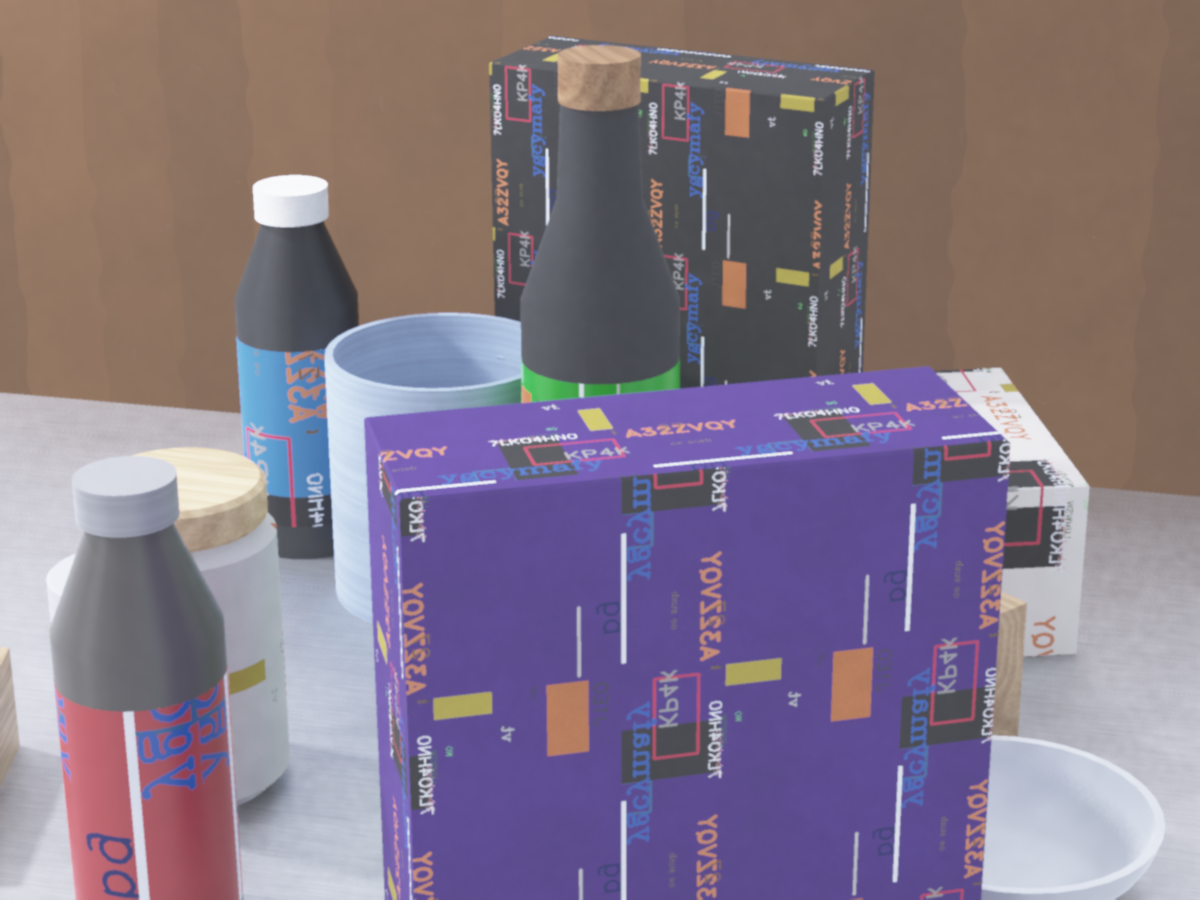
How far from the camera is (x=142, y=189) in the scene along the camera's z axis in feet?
4.671

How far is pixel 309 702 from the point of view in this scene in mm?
907

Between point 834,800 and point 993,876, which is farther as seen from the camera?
point 993,876

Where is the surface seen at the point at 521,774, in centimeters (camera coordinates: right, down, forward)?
(-2.0, 8.5, 63.3)

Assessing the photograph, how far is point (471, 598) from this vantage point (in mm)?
610

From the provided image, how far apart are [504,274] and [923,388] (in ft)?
1.306

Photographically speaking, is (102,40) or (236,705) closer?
(236,705)

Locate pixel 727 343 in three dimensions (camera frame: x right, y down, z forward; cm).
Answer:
(5.3, -4.4, 100.1)

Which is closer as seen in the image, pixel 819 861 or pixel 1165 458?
pixel 819 861

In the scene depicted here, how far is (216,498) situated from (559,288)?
16.1cm

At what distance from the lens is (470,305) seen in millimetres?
1402

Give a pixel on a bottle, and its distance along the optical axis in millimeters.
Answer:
[289,356], 991 millimeters

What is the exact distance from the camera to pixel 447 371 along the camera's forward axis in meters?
1.012

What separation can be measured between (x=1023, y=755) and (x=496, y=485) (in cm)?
29.0

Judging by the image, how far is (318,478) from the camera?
1013mm

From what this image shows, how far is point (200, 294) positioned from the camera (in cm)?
144.0

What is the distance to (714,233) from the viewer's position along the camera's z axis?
986 mm

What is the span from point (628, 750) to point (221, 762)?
0.152m
